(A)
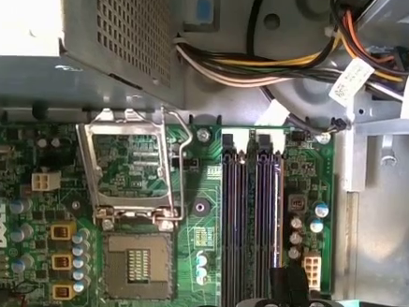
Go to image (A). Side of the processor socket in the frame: left.
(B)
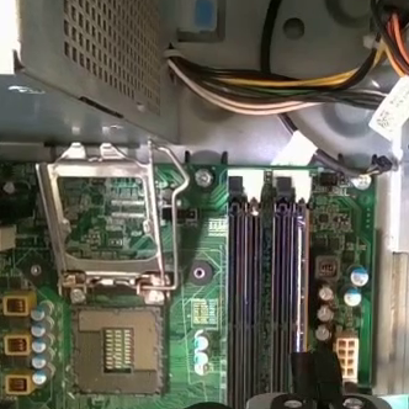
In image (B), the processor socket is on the left.
